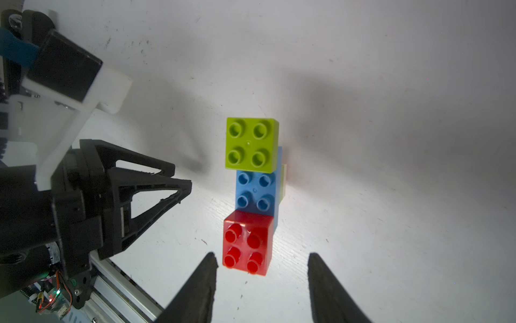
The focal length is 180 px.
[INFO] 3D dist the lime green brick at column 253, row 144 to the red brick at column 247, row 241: 6 centimeters
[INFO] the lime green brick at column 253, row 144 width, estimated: 3 centimeters
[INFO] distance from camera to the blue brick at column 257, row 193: 12 centimeters
